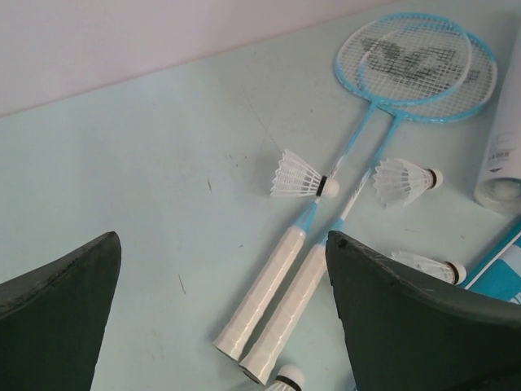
- How far do the arm's fingertips sit from the white shuttlecock at (297, 182)?
- about 29.0 cm
